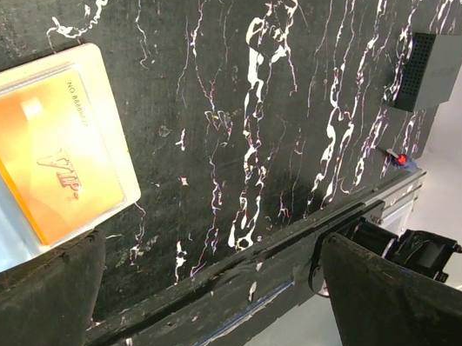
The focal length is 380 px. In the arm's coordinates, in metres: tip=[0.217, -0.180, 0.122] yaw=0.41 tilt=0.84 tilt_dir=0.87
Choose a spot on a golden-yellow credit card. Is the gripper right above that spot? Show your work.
Golden-yellow credit card: at (33, 124)
Going straight down, the gripper lands at: (88, 160)
Error right in the image ≈ -0.023 m
Error up in the image ≈ 0.027 m
Image right, in the arm's axes = (cos(yaw), sin(yaw)) = (cos(0.41), sin(0.41)) = (0.917, 0.399)
Image up, in the arm's axes = (-sin(yaw), cos(yaw)) = (-0.399, 0.917)
Move = error right · image right + error up · image up = -0.023 · (0.917, 0.399) + 0.027 · (-0.399, 0.917) = (-0.032, 0.016) m
Target = tip + move = (0.217, -0.180) + (-0.032, 0.016) = (0.185, -0.164) m
Distance to move = √((-0.032)² + 0.016²) = 0.036 m
Lined up (within 0.02 m)? 0.036 ≥ 0.02, so no
